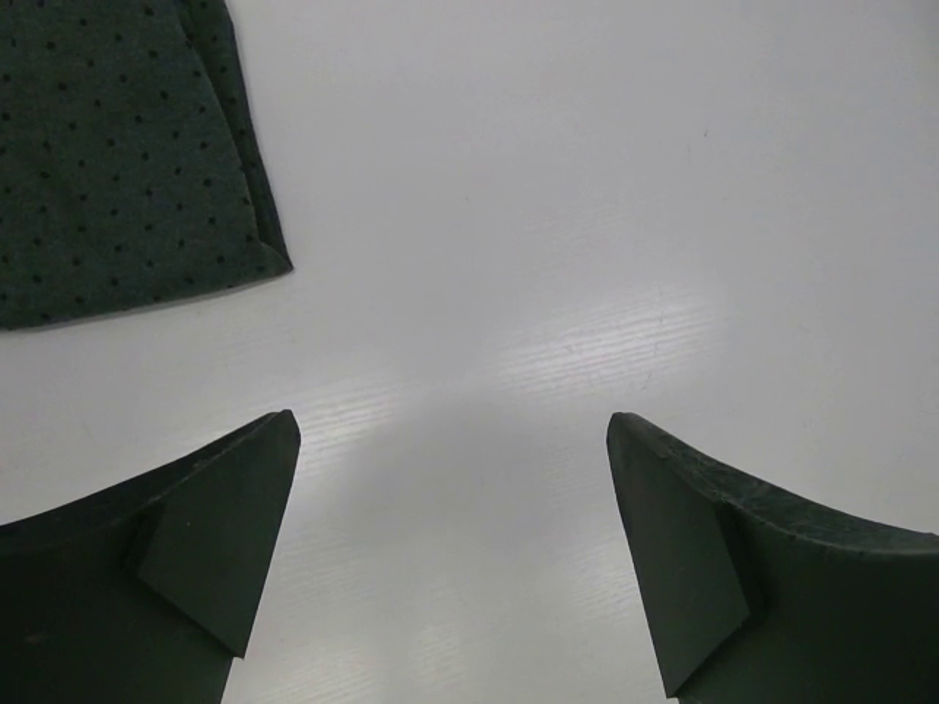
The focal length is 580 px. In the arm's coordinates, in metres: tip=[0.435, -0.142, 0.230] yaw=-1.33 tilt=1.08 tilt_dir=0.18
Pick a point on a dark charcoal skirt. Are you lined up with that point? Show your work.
Dark charcoal skirt: at (138, 204)
Spot straight below the gripper: (424, 447)
Offset right in the image ≈ -0.167 m
Offset up in the image ≈ 0.136 m
Image right, in the arm's axes = (cos(yaw), sin(yaw)) = (cos(-1.33), sin(-1.33)) = (0.238, -0.971)
Image up, in the arm's axes = (-sin(yaw), cos(yaw)) = (0.971, 0.238)
Move = offset right · image right + offset up · image up = -0.167 · (0.238, -0.971) + 0.136 · (0.971, 0.238) = (0.092, 0.195) m
Target = tip + move = (0.435, -0.142) + (0.092, 0.195) = (0.527, 0.053) m
Length of the move = √(0.092² + 0.195²) = 0.216 m
Lined up (within 0.02 m)? 0.216 ≥ 0.02, so no
